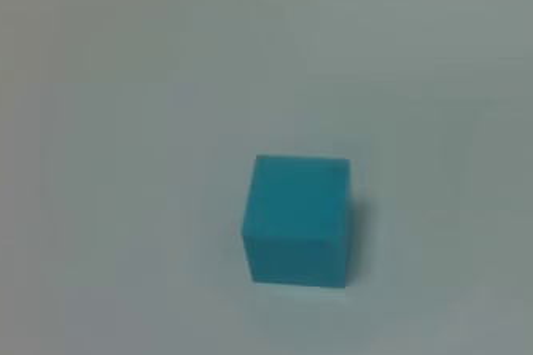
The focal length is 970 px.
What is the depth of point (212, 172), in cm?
45.1
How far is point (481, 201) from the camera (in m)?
0.436
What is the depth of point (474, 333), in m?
0.394
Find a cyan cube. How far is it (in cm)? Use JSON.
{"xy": [298, 220], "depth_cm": 38.5}
